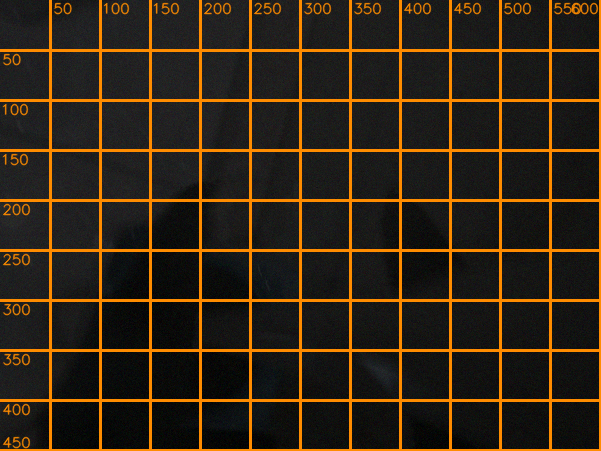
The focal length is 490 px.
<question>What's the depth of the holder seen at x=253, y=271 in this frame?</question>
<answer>0.254 m.</answer>
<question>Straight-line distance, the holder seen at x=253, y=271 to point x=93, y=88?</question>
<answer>0.238 m.</answer>
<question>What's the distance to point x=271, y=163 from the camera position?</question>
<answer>0.397 m.</answer>
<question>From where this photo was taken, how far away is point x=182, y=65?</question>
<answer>0.417 m.</answer>
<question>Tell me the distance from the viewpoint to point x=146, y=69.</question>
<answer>0.404 m.</answer>
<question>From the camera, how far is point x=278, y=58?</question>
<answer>0.401 m.</answer>
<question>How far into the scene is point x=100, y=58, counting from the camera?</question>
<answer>0.389 m.</answer>
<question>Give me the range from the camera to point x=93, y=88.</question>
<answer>0.386 m.</answer>
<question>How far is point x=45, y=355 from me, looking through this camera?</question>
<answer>0.369 m.</answer>
